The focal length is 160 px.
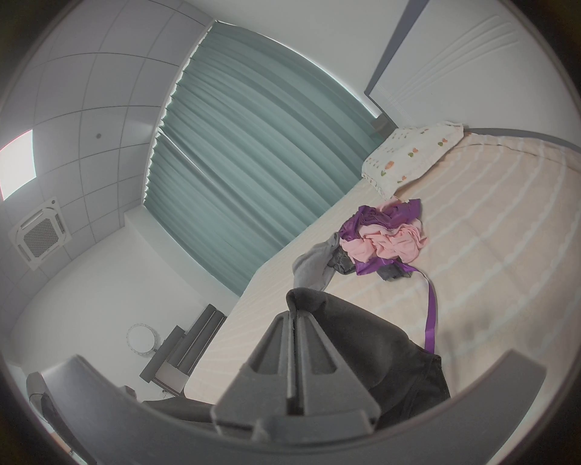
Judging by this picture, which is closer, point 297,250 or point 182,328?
point 297,250

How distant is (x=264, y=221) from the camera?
6.294 feet

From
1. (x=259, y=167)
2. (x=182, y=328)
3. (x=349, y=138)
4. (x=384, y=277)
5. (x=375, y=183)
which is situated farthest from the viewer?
(x=182, y=328)

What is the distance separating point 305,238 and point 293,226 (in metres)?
0.66

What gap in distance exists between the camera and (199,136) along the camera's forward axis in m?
1.56

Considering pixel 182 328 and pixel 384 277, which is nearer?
pixel 384 277

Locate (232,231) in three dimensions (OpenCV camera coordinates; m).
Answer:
(-0.814, -0.014, 2.135)

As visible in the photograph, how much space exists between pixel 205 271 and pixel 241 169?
206.9cm

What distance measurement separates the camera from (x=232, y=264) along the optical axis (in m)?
2.47

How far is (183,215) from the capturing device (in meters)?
2.25

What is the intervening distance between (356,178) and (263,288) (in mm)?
1305

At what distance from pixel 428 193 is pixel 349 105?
127.1 cm

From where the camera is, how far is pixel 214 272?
269.5 centimetres

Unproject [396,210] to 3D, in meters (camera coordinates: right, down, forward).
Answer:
(0.290, -0.060, 0.373)

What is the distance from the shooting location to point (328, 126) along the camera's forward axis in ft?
4.14

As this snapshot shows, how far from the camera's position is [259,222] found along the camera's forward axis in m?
1.95

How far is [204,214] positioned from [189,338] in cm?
192.1

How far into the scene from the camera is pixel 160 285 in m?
2.20

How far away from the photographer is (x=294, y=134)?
1.37 m

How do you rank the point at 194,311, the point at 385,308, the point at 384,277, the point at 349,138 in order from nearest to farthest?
the point at 385,308 → the point at 384,277 → the point at 349,138 → the point at 194,311

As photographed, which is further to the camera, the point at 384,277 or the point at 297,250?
the point at 297,250

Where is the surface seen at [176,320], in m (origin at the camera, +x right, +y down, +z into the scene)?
(-1.917, 1.484, 2.073)

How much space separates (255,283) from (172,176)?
6.681 ft
